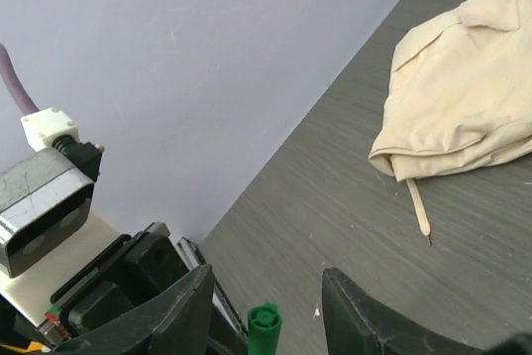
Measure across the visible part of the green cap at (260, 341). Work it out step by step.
Actual size ~ 1.1 cm
Edge pixels: (249, 341), (277, 341)
Size in pixels = 277 - 249 = 28 px
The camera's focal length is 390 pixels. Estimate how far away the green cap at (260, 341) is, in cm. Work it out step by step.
Distance = focal length * actual size / size in pixels = 390 * 1.1 / 28 = 15.3 cm
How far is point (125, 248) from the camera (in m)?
0.193
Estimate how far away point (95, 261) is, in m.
0.188
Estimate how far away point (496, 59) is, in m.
0.460
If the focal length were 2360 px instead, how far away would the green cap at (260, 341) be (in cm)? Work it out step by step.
Distance = focal length * actual size / size in pixels = 2360 * 1.1 / 28 = 92.7 cm
